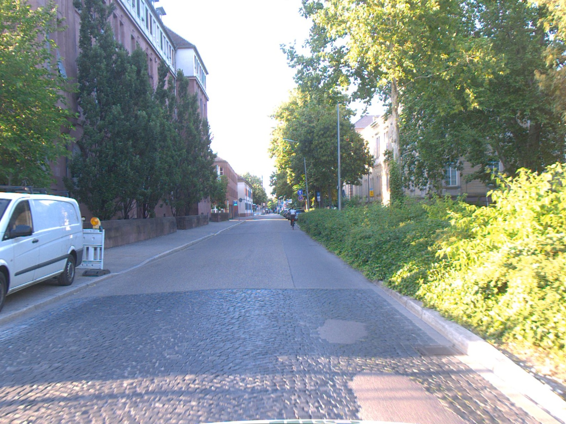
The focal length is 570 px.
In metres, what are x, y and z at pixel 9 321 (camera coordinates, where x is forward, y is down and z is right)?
(8.98, 1.64, -4.29)

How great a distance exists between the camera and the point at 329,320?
8575 millimetres

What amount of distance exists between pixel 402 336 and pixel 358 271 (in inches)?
264

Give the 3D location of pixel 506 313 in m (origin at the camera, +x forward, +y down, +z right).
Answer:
(6.71, 1.14, 2.62)

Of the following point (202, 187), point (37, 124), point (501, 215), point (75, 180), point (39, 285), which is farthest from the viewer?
point (202, 187)

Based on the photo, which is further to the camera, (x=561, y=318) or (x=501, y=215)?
(x=501, y=215)

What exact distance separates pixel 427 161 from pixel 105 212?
2636cm

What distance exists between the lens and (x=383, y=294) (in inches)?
440

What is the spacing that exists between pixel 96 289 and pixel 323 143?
3335 cm

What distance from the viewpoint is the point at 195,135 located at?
158 ft

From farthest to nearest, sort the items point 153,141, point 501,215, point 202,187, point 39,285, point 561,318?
point 202,187 > point 153,141 > point 39,285 > point 501,215 > point 561,318

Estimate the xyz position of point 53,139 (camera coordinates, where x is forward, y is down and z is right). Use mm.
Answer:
(13388, -1630, -5368)

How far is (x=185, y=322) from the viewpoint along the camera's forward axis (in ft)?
28.3

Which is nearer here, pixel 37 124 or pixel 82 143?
pixel 37 124

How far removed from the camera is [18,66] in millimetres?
11900

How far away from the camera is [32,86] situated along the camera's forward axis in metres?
14.0

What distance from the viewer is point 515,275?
23.5ft

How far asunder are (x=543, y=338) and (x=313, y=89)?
19287mm

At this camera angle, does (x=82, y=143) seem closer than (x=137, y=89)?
No

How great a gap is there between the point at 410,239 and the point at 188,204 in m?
37.9

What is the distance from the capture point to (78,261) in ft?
42.5

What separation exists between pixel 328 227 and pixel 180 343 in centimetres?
1752

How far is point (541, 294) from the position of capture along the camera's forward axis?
6304 mm
